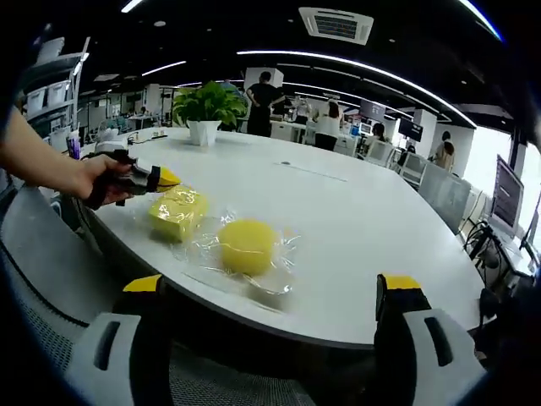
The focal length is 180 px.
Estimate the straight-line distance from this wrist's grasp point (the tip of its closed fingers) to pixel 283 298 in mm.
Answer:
97

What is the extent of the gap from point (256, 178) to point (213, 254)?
0.31 m

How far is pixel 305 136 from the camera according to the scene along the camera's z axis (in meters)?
3.13

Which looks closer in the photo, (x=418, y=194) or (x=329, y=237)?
(x=329, y=237)

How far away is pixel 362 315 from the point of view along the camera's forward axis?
174 millimetres

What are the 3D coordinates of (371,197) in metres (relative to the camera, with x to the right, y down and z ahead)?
(0.329, -0.009, 0.524)

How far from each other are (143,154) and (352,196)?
2.841ft

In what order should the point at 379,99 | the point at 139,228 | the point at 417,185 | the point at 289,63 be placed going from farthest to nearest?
the point at 379,99 → the point at 289,63 → the point at 417,185 → the point at 139,228

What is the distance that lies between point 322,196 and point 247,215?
0.736 feet

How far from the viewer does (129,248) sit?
0.696 ft

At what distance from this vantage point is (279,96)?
106.08 inches

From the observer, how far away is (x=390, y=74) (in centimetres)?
241.9

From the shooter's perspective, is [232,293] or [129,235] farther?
[129,235]

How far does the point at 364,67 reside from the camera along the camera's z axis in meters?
2.59

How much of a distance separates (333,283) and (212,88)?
84.7cm

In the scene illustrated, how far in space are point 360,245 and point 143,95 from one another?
724.2 cm

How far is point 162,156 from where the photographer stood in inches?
24.75

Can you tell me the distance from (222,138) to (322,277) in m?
1.02

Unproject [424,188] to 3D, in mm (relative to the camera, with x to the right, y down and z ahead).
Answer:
(2537, -201, 2143)

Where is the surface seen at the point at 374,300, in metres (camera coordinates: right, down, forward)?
(0.147, 0.143, 0.193)

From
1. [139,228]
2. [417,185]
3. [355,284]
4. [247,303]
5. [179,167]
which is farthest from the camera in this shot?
[417,185]

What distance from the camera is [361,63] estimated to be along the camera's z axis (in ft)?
8.24

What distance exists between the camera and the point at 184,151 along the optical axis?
69.5 cm

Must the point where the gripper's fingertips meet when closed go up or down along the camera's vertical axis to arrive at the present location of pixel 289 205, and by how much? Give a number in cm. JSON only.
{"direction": "up", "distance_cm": 4.4}

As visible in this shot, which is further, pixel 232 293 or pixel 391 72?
pixel 391 72

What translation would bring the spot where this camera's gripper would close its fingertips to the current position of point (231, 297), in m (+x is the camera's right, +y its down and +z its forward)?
(-0.060, 0.061, 0.060)

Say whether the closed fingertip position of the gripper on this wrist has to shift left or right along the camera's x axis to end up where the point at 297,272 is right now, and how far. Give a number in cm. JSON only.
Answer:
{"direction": "right", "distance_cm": 2.6}
